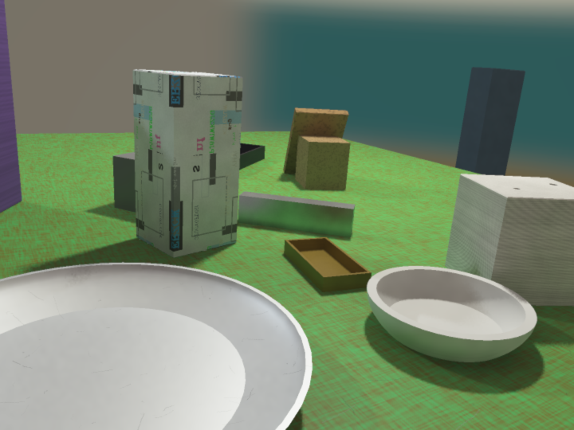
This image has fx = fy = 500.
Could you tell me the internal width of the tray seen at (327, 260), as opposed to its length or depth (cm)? 2.9
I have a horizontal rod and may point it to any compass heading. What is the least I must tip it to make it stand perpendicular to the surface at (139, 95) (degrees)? 0
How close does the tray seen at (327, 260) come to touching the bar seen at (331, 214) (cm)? 3.6
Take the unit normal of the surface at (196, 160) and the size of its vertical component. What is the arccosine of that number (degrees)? 90
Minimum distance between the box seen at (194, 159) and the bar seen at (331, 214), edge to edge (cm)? 3.2
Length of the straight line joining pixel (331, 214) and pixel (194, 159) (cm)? 12.5
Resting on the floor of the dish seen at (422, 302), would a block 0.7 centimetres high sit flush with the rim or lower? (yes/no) Yes.
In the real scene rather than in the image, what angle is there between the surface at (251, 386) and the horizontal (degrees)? 22
